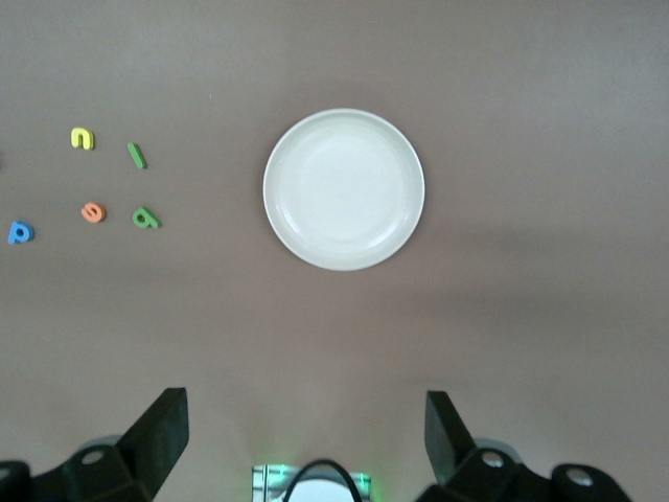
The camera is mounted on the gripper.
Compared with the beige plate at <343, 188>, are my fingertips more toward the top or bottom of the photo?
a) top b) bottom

b

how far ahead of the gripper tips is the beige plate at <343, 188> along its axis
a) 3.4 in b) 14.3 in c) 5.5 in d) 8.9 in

b

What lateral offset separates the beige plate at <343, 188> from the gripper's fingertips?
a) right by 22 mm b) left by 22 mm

a

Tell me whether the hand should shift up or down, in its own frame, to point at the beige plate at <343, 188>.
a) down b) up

b

